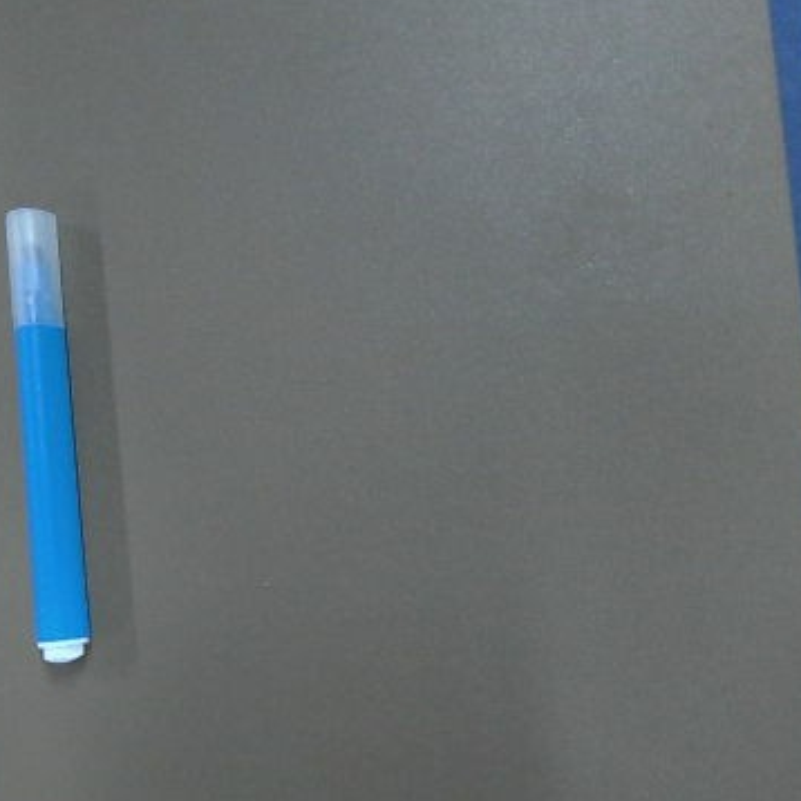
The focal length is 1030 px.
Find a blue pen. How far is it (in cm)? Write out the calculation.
Position in the image: (39, 316)
Edges: (31, 208), (65, 661)
Apparent size = √((65 − 31)² + (661 − 208)²) = 454 px
Real size ≈ 13.5 cm
Distance from the camera = focal length × real size / apparent size = 1030 × 13.5 / 454 = 30.6 cm
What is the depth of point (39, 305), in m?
0.307
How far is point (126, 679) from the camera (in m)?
0.304
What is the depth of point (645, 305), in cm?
28.3
